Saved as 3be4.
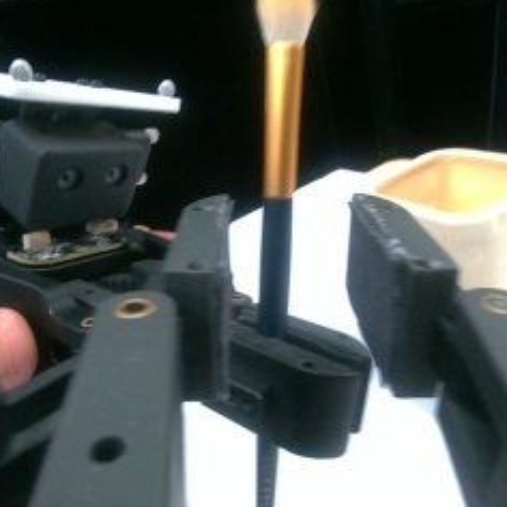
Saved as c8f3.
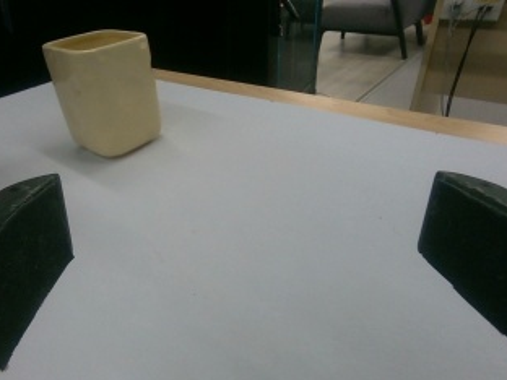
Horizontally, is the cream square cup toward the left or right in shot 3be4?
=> Right
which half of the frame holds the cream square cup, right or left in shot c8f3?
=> Left
